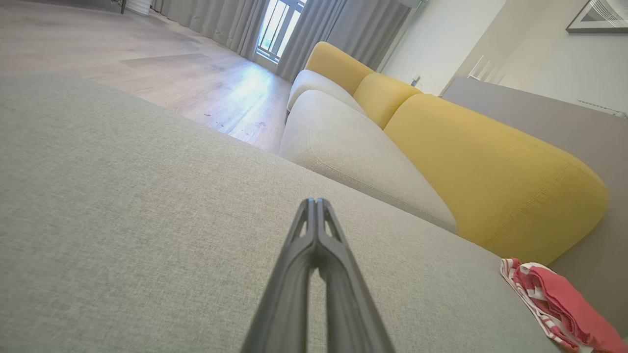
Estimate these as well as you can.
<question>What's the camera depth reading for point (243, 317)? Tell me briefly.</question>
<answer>The camera is 0.16m from point (243, 317).</answer>
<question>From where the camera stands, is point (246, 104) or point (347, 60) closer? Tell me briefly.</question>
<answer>Point (246, 104), I think.</answer>
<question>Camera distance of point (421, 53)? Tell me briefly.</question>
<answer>2.27m, roughly.</answer>
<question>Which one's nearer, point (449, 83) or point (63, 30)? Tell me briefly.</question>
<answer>Point (63, 30), it seems.</answer>
